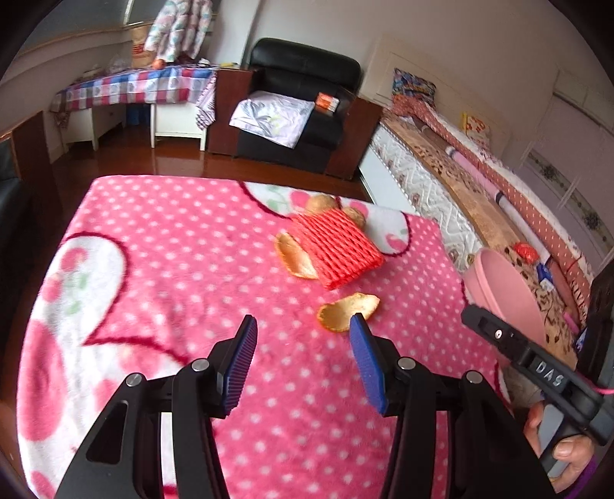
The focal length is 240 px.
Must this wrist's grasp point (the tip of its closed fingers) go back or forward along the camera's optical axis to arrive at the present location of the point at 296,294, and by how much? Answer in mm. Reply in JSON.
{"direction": "forward", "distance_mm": 78}

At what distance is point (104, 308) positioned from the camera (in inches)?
5.43

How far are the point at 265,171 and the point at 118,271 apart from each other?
1.229 metres

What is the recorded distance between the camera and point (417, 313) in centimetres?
23.6

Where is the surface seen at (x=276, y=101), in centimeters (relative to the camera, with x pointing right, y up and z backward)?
(-16.1, 88.0, -108.5)

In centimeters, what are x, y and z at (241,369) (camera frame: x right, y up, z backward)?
(-2.6, -4.4, -8.6)

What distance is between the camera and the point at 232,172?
3.919 ft

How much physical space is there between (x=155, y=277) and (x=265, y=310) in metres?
0.100

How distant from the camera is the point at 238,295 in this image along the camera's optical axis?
0.190 meters

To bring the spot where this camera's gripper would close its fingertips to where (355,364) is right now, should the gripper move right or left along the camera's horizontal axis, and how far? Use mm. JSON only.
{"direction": "right", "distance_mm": 42}

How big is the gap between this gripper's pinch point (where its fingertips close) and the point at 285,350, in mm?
56

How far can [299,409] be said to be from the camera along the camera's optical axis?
14.4 cm

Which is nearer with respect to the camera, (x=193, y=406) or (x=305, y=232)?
(x=193, y=406)

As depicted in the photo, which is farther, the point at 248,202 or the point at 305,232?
the point at 248,202

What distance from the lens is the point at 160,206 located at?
0.219 meters

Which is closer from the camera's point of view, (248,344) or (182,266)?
(248,344)

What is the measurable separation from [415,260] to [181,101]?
1.382 metres

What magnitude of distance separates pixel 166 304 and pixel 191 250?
0.060m

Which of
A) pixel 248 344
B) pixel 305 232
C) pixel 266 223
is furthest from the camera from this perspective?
pixel 266 223

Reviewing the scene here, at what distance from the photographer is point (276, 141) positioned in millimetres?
1152

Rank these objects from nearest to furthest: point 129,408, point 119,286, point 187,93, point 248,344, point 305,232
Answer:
1. point 129,408
2. point 248,344
3. point 119,286
4. point 305,232
5. point 187,93

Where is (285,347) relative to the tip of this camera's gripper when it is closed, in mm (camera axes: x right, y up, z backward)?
(-15, -32, -44)

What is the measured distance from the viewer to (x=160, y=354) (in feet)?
0.450

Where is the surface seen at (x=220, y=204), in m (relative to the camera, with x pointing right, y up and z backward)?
(-0.094, 0.062, -0.246)

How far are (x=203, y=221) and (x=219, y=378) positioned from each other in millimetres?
191

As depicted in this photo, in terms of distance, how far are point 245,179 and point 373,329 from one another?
1.159m

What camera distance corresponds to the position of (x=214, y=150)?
1217 millimetres
